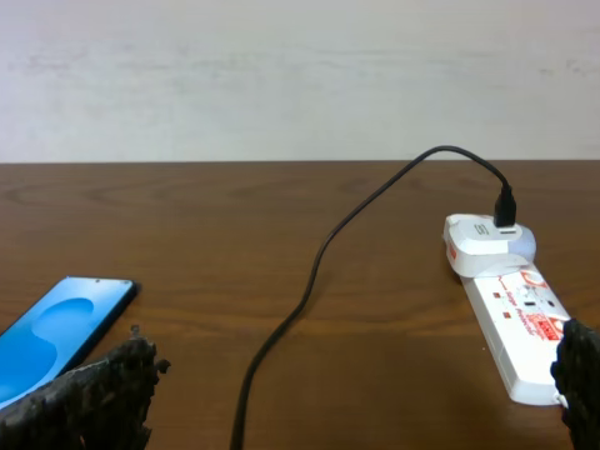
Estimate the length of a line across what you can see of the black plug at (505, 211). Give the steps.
True size ≈ 3.3 cm
Opposite edges: (505, 186), (505, 226)
Apparent size = 226 - 186 = 40 px
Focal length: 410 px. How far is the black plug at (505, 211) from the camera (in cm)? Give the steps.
Depth = focal length · true size / apparent size = 410 · 3.3 / 40 = 33.8 cm
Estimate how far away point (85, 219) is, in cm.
47.4
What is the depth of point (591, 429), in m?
0.083
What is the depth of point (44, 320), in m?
0.322
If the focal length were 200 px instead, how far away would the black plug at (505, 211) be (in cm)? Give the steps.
Depth = focal length · true size / apparent size = 200 · 3.3 / 40 = 16.5 cm
